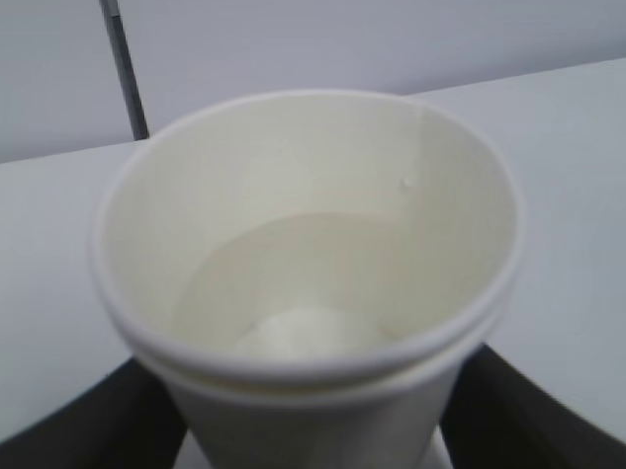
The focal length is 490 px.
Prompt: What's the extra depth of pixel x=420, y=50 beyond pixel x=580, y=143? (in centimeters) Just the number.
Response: 4.7

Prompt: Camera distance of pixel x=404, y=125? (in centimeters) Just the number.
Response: 11.0

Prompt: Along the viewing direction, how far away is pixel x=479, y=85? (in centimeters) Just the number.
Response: 32.9

